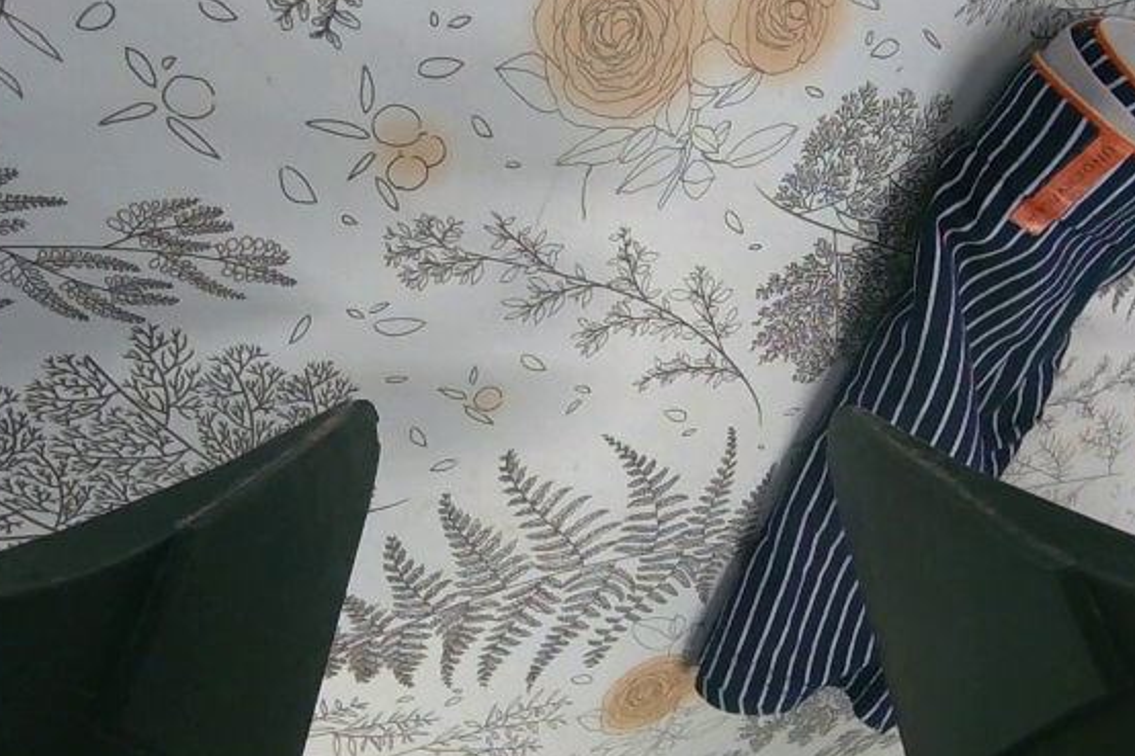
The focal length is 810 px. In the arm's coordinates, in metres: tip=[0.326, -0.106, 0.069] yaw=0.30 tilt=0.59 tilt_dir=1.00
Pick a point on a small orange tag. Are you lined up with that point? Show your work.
Small orange tag: at (1097, 162)
Going straight down, the gripper lands at: (504, 305)
Error right in the picture ≈ 0.147 m
Error up in the picture ≈ 0.026 m
Picture right, in the arm's axes = (cos(yaw), sin(yaw)) = (cos(0.30), sin(0.30)) = (0.955, 0.296)
Picture up, in the arm's axes = (-sin(yaw), cos(yaw)) = (-0.296, 0.955)
Move = error right × picture right + error up × picture up = 0.147 × (0.955, 0.296) + 0.026 × (-0.296, 0.955) = (0.133, 0.068) m
Target = tip + move = (0.326, -0.106) + (0.133, 0.068) = (0.459, -0.038) m
Distance to move = √(0.133² + 0.068²) = 0.149 m
Lined up (within 0.02 m)? 0.149 ≥ 0.02, so no
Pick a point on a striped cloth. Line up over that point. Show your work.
Striped cloth: at (959, 363)
Going straight down, the gripper lands at: (504, 305)
Error right in the picture ≈ 0.129 m
Error up in the picture ≈ -0.036 m
Picture right, in the arm's axes = (cos(yaw), sin(yaw)) = (cos(0.30), sin(0.30)) = (0.955, 0.296)
Picture up, in the arm's axes = (-sin(yaw), cos(yaw)) = (-0.296, 0.955)
Move = error right × picture right + error up × picture up = 0.129 × (0.955, 0.296) + (-0.036) × (-0.296, 0.955) = (0.134, 0.004) m
Target = tip + move = (0.326, -0.106) + (0.134, 0.004) = (0.460, -0.102) m
Distance to move = √(0.134² + 0.004²) = 0.134 m
Lined up before moving (within 0.02 m)? 0.134 ≥ 0.02, so no
